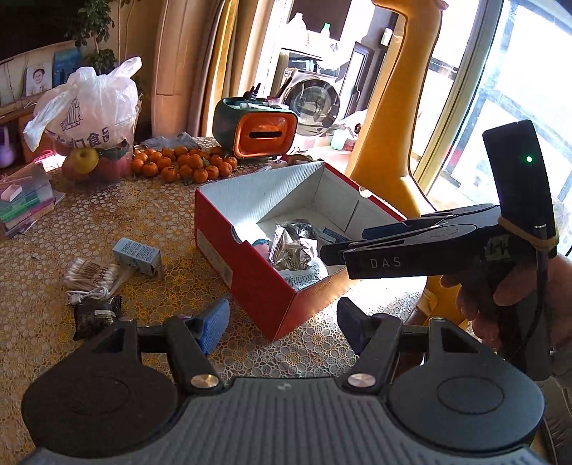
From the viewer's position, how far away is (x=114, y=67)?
1157mm

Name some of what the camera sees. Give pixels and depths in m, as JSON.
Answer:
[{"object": "small blue carton", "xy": [137, 254], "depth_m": 0.338}, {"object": "table", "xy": [53, 250], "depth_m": 0.327}, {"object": "dark snack packet", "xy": [93, 317], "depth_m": 0.249}]

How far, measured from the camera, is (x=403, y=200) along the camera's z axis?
79.9 cm

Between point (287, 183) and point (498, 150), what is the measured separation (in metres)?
0.404

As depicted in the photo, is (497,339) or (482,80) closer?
(497,339)

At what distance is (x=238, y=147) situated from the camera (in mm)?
622

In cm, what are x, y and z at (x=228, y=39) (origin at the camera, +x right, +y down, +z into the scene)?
(-31.7, -114.2, 120.9)

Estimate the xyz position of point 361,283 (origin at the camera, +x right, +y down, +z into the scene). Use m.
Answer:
(0.134, 0.078, 0.444)

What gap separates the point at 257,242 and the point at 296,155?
1.130ft

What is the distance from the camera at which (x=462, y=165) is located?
1.879 m

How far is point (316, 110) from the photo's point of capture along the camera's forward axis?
1921mm

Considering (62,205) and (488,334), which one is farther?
(62,205)

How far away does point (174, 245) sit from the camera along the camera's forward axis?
1.345 feet

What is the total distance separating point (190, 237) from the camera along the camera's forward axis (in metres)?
0.433

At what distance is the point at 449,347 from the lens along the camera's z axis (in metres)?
0.074

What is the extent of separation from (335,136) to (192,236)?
239.9 cm

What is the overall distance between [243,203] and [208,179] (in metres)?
0.191

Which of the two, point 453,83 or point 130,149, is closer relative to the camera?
point 130,149
